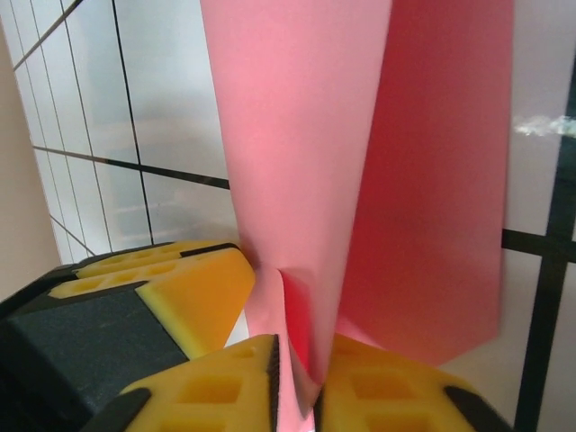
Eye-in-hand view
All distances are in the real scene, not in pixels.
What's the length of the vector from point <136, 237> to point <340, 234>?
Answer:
18.5 centimeters
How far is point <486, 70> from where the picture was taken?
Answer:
6.4 centimeters
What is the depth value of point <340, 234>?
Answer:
10.0 centimeters
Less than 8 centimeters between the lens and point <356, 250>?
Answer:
no
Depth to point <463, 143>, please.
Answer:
7.0 centimeters
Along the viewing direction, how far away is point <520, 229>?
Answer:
6.7 centimeters
